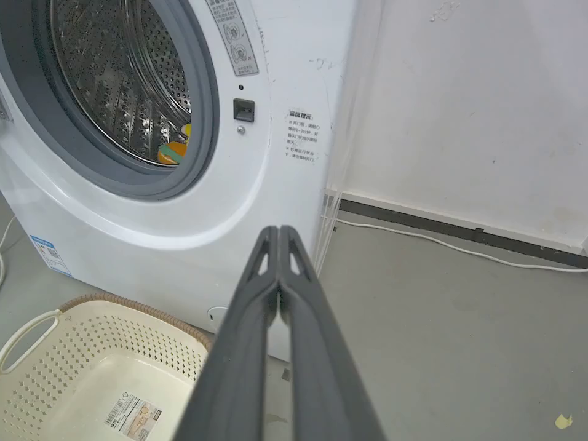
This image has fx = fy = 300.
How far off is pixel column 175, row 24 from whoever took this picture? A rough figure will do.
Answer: Approximately 27 cm
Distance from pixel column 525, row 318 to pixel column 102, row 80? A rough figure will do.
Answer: Approximately 102 cm
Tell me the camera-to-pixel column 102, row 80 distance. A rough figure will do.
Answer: Approximately 49 cm
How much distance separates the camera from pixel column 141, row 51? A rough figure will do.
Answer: Approximately 52 cm
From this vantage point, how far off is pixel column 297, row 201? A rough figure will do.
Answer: Approximately 33 cm
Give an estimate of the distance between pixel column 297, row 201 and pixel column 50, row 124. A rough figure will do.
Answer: Approximately 41 cm
